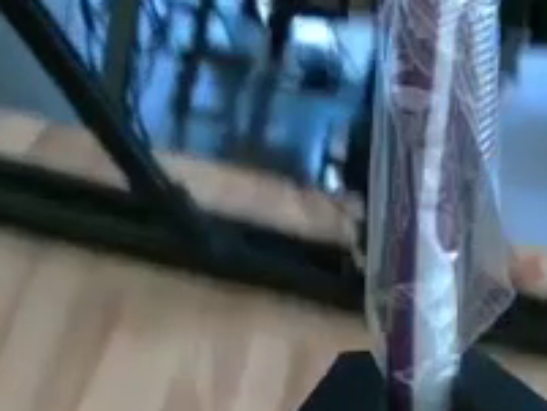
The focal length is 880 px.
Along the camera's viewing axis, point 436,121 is 10 centimetres out.
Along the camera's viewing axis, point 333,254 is 69 centimetres out.
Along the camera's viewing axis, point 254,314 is 63 centimetres out.
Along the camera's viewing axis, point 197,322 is 61 centimetres out.
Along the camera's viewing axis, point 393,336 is 10 centimetres out.
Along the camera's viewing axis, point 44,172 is 70 centimetres out.
